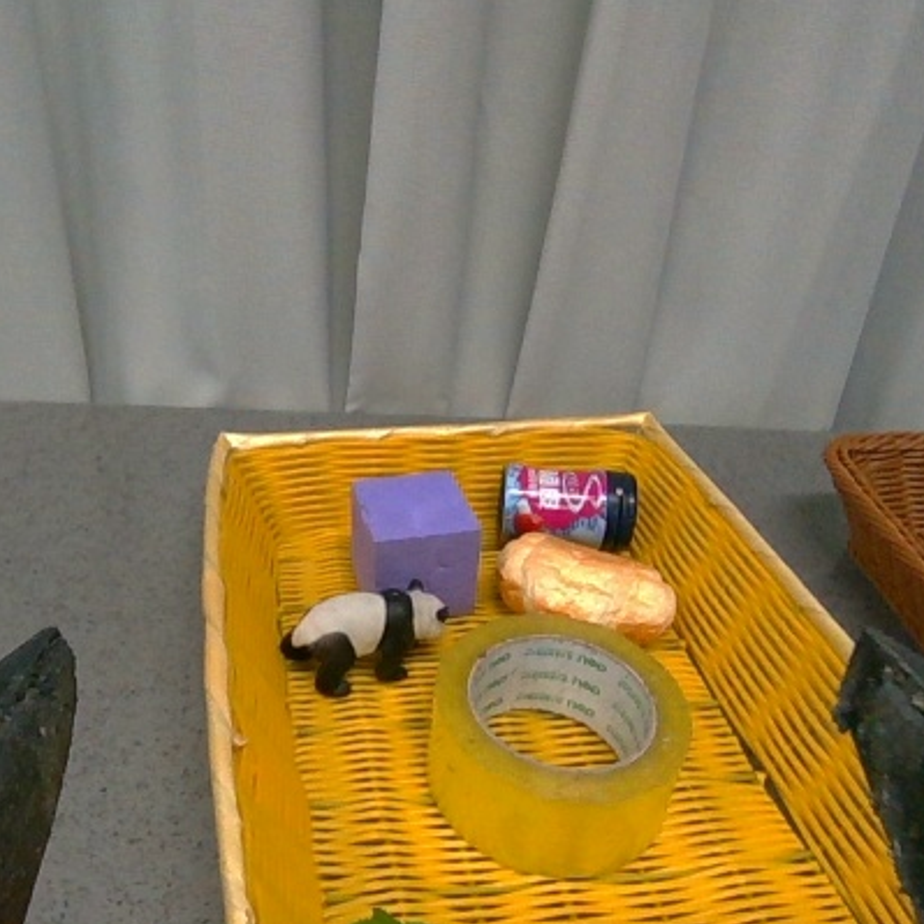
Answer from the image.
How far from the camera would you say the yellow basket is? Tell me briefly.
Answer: The yellow basket sits about 0.393 meters away.
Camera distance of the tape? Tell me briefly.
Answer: Maybe 0.369 meters.
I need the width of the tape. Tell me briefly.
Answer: About 0.101 meters, judging by the image.
